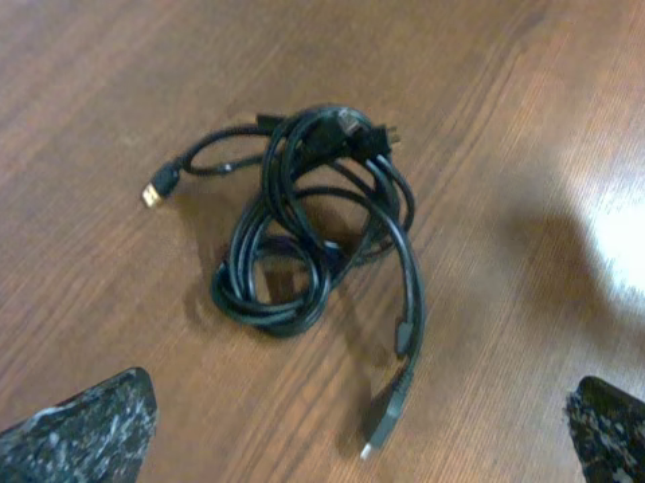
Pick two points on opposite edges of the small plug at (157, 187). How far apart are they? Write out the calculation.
Actual size: about 3.3 cm
Edges: (144, 201), (177, 168)
Size in the image = sqrt((177 - 144)^2 + (201 - 168)^2) = 47 px
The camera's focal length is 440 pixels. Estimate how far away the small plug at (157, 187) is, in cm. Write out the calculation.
Depth = focal length * actual size / size in the image = 440 * 3.3 / 47 = 30.9 cm
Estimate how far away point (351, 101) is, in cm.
34.0
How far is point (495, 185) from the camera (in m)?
0.32
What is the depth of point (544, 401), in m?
0.26
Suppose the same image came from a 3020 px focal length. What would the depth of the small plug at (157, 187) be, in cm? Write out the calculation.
Depth = focal length * actual size / size in the image = 3020 * 3.3 / 47 = 212.0 cm
